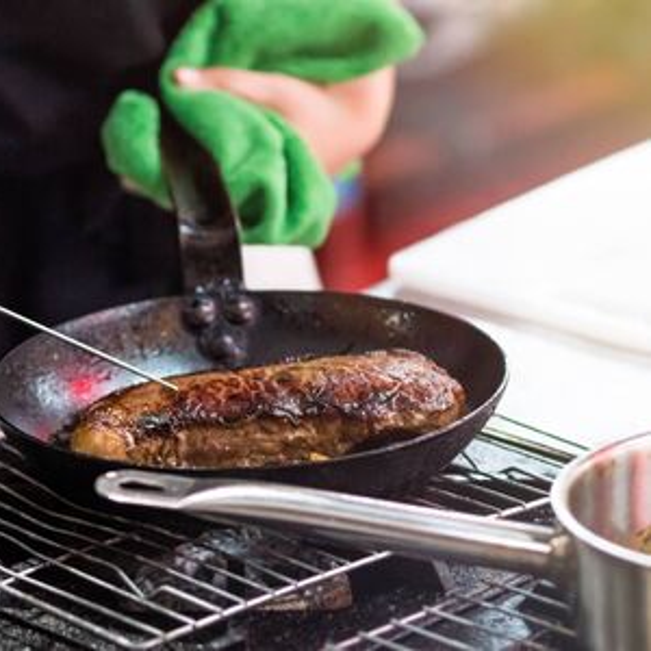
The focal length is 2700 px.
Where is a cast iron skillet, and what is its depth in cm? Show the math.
Position in the image: (235, 339)
Opposite edges: (9, 352), (504, 365)
Apparent span = sqrt((504 - 9)^2 + (365 - 352)^2) = 495 px
Actual span ≈ 26.1 cm
Distance = focal length * actual span / apparent span = 2700 * 26.1 / 495 = 142.4 cm
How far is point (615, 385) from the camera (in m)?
1.43
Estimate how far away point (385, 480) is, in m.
1.21
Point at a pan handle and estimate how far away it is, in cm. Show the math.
Position in the image: (352, 519)
Opposite edges: (100, 480), (565, 554)
Apparent span = sqrt((565 - 100)^2 + (554 - 480)^2) = 471 px
Actual span ≈ 18.9 cm
Distance = focal length * actual span / apparent span = 2700 * 18.9 / 471 = 108.3 cm
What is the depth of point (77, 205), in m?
1.69
